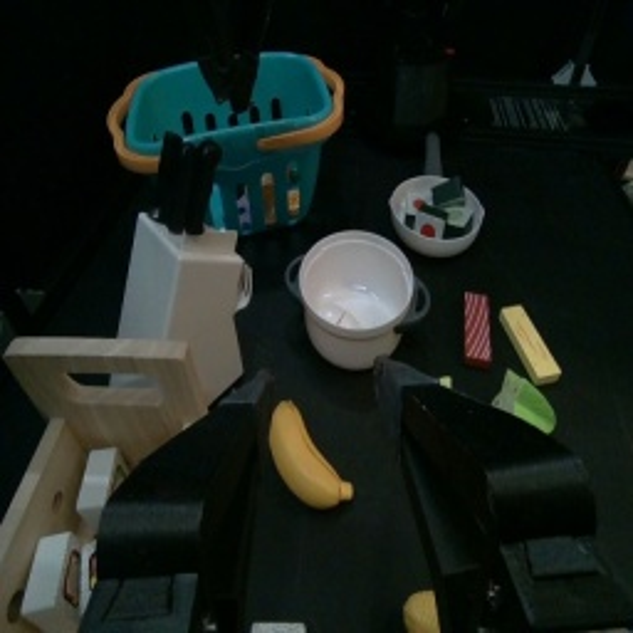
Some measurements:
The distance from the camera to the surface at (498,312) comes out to 44.1 cm.
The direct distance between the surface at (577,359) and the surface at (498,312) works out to 8.5 cm.
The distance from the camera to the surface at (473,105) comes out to 72.1 cm.
